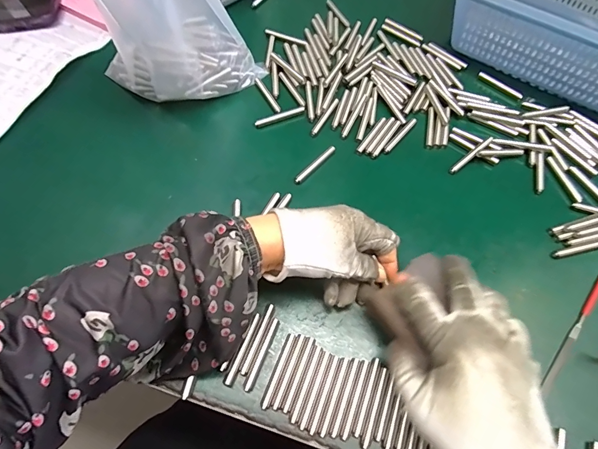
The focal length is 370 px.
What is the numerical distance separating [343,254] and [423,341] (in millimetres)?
83

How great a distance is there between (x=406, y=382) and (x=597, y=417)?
170 mm

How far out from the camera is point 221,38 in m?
0.422

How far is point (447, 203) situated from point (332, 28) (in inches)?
11.03

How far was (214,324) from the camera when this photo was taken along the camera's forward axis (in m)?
0.255

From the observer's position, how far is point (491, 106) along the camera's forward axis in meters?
0.428

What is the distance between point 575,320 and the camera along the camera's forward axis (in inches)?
12.33

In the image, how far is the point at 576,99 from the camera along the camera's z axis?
0.440 m

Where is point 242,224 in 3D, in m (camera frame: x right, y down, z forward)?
(-0.039, 0.000, 0.266)

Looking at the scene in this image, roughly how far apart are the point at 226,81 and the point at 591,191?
0.411 m

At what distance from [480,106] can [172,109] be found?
36.1 centimetres

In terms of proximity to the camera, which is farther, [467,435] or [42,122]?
[42,122]

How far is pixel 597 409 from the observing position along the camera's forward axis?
11.07 inches

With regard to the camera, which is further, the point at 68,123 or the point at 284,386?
the point at 68,123

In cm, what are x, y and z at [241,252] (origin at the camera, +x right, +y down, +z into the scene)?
(-3.8, 1.9, 25.7)

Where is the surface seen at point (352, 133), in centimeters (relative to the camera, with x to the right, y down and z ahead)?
(5.9, -10.1, 41.3)

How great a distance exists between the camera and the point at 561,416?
27.8 centimetres

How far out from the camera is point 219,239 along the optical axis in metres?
0.259

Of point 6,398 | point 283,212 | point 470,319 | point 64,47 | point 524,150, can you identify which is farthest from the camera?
point 64,47

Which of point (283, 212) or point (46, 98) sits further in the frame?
point (46, 98)

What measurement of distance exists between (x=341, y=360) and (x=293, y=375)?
0.039 meters

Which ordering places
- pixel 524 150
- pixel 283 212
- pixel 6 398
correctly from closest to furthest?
pixel 6 398 < pixel 283 212 < pixel 524 150

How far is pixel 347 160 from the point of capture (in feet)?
1.305
